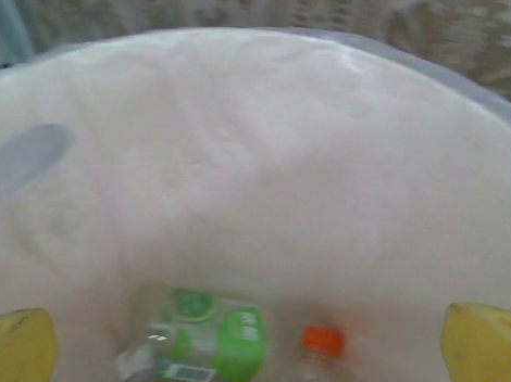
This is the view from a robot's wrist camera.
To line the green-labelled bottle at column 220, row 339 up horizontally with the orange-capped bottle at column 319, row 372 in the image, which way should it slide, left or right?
right
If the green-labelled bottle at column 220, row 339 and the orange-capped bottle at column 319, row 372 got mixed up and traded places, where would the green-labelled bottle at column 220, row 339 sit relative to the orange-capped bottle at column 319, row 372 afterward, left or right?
right
